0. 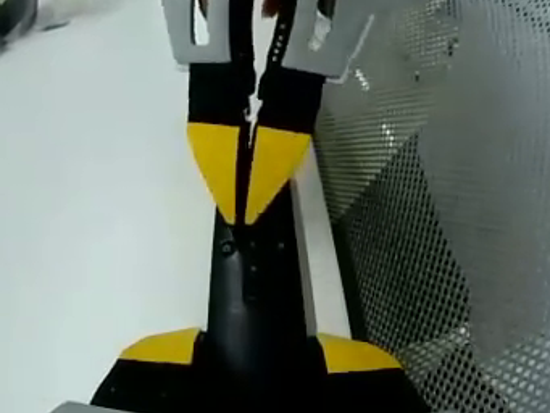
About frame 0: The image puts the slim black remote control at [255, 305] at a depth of 11.6 centimetres.
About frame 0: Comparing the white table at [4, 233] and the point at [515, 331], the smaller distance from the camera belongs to the point at [515, 331].
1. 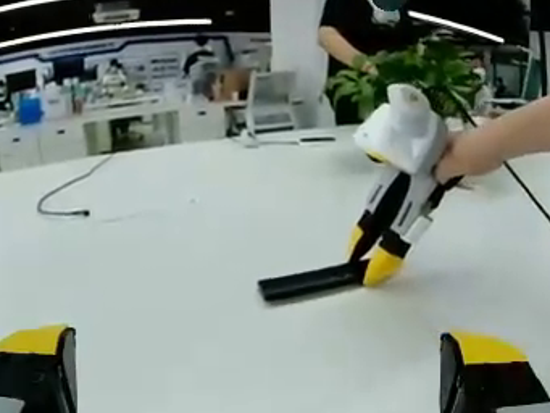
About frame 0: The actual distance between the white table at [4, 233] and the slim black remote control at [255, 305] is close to 16.0 centimetres.
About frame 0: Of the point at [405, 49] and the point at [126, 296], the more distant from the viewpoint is the point at [405, 49].
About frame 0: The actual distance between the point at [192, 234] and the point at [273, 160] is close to 6.7 centimetres.
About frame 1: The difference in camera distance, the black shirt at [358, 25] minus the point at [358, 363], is 100.9 centimetres.
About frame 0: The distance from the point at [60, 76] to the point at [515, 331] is 42.0 centimetres.
